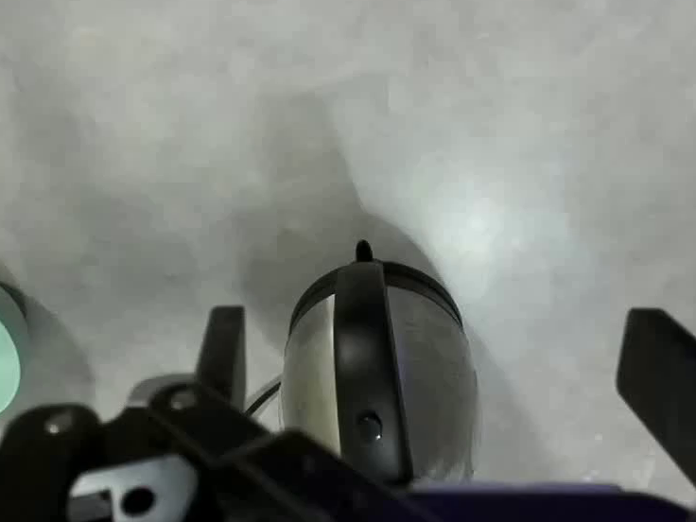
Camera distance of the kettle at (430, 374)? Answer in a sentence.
The kettle at (430, 374) sits 49.0 cm from the camera.
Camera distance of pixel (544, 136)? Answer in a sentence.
Pixel (544, 136) sits 56.5 cm from the camera.
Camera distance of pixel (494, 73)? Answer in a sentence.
Pixel (494, 73) sits 54.5 cm from the camera.
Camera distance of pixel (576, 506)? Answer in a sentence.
Pixel (576, 506) sits 9.5 cm from the camera.
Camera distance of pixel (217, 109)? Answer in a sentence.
Pixel (217, 109) sits 56.3 cm from the camera.
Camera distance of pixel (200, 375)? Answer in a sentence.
Pixel (200, 375) sits 12.7 cm from the camera.
